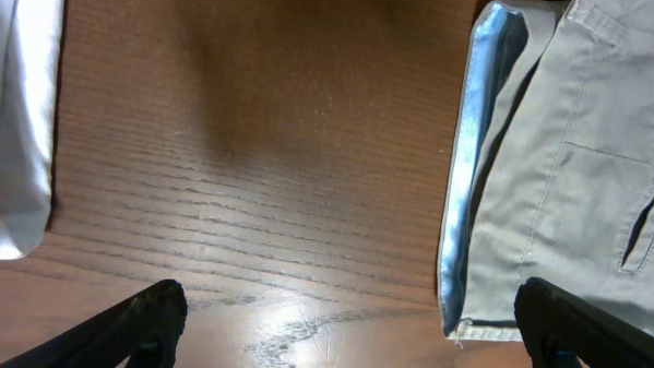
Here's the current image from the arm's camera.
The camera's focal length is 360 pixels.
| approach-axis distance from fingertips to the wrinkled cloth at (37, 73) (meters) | 0.08 |
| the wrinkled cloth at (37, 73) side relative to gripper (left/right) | left |
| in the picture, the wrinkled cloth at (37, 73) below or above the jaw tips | above |
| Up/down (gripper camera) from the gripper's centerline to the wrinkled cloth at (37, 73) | up |
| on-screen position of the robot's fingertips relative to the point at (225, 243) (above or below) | below |
